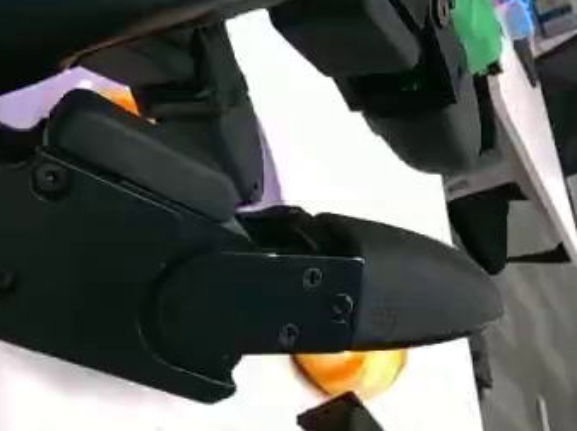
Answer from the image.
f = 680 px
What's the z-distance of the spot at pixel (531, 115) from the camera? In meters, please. Somewhere near 1.476 m.
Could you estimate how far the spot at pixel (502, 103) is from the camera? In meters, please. Looks like 1.205 m.
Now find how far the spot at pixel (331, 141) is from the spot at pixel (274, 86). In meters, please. Looks like 0.091 m.
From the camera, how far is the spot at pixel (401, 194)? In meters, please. I'd estimate 0.716 m.
